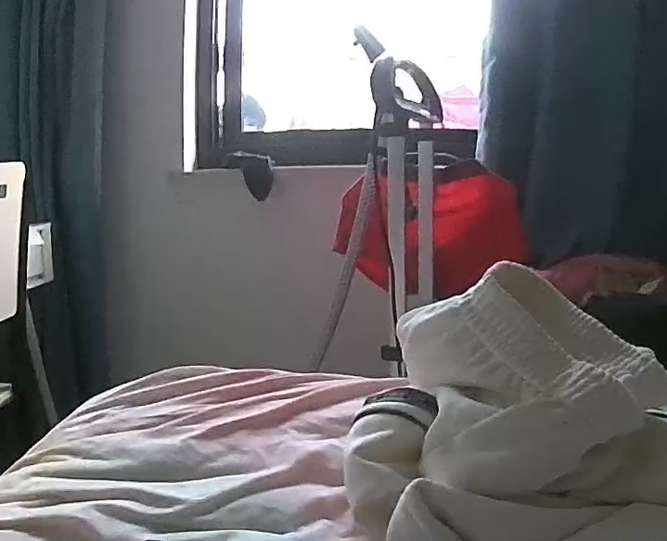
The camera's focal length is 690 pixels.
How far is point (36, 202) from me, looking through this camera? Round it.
approx. 1.8 metres
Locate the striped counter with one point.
I can't spot any striped counter.
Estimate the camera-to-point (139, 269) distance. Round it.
approx. 2.0 metres
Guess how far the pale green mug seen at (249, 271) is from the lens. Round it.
The camera can't see the pale green mug from here.
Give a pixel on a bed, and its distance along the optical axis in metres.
(211, 460), 0.6 metres
